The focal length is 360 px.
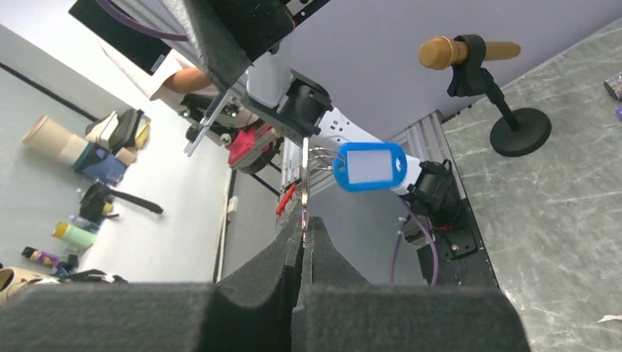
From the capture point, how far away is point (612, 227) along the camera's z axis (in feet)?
1.662

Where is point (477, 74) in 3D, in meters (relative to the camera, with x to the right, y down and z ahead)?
(0.271, -0.165, 0.570)

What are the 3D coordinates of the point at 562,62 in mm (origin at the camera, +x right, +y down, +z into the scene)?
(517, -234, 713)

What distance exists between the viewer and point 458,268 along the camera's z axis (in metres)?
0.638

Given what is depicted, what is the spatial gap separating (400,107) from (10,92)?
3005 millimetres

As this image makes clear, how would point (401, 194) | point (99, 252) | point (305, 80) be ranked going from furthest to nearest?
point (99, 252), point (401, 194), point (305, 80)

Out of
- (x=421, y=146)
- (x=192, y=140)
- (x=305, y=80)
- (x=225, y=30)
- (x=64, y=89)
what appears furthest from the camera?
(x=64, y=89)

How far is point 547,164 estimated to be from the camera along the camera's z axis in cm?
62.5

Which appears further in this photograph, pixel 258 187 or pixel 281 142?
pixel 258 187

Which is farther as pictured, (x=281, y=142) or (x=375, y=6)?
(x=281, y=142)

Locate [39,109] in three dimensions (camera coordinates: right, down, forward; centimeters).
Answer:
(-204.3, -49.8, 271.2)

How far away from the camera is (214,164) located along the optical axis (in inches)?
131.21

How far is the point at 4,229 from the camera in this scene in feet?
7.186

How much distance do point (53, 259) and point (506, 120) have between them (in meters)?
2.586

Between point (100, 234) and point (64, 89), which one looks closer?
point (100, 234)

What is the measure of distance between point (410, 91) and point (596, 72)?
361 millimetres

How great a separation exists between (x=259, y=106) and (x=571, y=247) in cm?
52.6

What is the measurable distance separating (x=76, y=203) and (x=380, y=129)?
8.042 ft

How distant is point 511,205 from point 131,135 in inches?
114.89

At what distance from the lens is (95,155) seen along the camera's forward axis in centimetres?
268.2

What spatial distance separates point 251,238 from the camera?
2597 mm

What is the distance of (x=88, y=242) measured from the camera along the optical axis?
2.312 metres

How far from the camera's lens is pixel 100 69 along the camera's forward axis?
2961 mm
